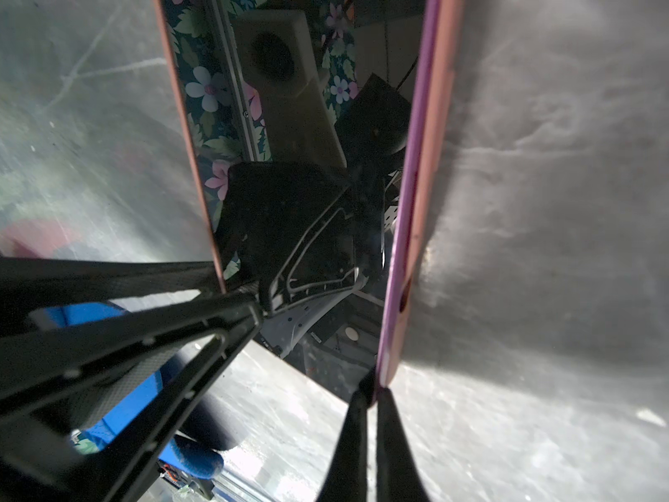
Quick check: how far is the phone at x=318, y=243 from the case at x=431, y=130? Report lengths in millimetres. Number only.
46
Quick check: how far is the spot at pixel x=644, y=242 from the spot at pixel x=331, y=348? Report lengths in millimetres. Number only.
98
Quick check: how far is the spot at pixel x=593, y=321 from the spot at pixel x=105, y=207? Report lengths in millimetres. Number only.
218
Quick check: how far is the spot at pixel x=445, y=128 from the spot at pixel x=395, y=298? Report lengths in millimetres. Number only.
45
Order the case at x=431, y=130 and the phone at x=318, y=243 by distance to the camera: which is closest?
case
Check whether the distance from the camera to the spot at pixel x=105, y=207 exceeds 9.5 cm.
yes
